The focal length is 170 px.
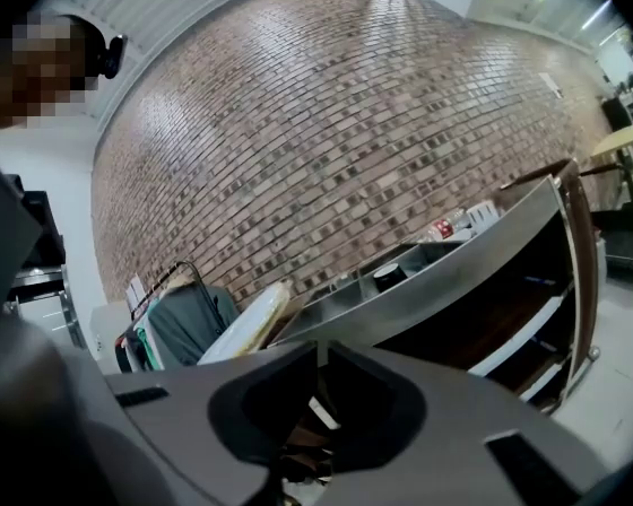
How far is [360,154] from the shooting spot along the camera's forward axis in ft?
2.362

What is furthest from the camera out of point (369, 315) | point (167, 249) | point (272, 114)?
point (167, 249)

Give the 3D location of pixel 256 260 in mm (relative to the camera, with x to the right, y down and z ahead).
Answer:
(-312, 38, 856)

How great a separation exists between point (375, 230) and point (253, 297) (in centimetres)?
70.4

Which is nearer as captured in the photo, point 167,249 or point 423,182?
point 423,182

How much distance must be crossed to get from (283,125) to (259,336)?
98.0 cm

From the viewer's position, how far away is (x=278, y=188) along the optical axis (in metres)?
0.807

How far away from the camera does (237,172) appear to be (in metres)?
0.849

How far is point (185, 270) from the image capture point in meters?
0.731

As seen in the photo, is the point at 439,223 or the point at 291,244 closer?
the point at 439,223

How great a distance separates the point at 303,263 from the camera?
805 mm

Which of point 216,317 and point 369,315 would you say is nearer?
point 369,315

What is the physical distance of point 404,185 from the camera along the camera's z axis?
693 mm

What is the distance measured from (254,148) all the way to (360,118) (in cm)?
57.0

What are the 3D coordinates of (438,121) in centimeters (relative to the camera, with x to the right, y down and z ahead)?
(61.6, -68.2, 62.7)

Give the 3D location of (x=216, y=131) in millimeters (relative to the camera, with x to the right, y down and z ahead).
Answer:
(-642, -770, 869)

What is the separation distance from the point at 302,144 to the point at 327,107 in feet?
0.811

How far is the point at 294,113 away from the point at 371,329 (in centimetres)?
103.2

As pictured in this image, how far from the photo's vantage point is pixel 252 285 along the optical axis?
2.853 feet

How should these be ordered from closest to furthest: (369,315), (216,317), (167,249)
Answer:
(369,315), (216,317), (167,249)

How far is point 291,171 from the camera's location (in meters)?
0.788

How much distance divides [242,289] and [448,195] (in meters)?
1.147

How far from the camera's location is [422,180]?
0.674m
